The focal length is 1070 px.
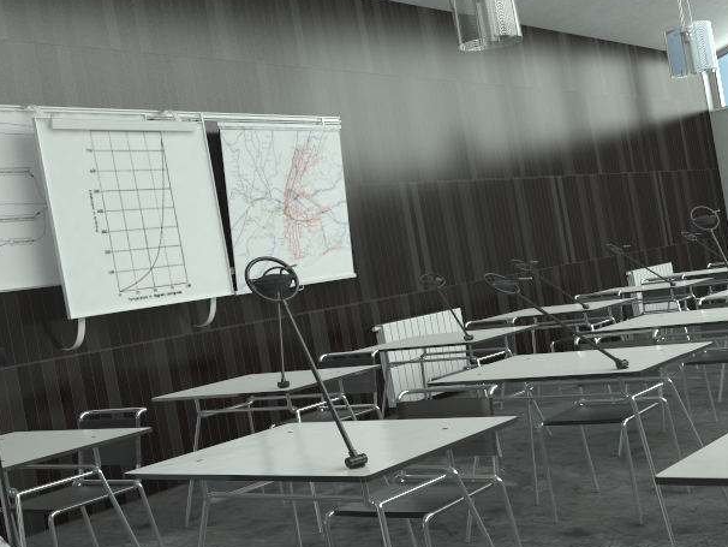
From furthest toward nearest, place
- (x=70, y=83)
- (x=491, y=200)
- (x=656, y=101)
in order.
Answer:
(x=656, y=101)
(x=491, y=200)
(x=70, y=83)

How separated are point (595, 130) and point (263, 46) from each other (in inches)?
194

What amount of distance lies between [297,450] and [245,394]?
1.83 meters

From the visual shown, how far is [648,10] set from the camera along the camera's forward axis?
1135 centimetres

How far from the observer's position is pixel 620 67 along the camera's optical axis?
39.3 ft

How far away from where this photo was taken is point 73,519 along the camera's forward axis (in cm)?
581

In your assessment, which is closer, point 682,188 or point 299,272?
point 299,272

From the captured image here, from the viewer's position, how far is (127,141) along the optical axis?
6.13 meters

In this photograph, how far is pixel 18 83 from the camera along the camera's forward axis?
590 centimetres

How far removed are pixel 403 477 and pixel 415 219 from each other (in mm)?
5119

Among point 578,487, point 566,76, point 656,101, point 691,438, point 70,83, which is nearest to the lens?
point 578,487

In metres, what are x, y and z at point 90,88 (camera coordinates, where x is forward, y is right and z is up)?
(6.26, -1.59, 1.08)

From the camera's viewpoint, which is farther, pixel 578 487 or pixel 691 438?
pixel 691 438

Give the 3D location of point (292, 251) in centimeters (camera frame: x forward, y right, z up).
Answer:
(725, -48, 15)

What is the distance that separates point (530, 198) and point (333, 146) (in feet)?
9.74

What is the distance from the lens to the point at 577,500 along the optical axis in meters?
4.60

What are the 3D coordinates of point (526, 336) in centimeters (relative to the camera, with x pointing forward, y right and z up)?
(961, 148, -57)

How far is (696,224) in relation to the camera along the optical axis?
507 centimetres

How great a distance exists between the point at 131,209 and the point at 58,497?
2209mm

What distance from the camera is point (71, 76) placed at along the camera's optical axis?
6.17 m

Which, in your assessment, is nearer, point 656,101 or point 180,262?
point 180,262

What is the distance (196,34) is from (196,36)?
2cm

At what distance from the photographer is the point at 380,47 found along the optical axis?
27.9ft
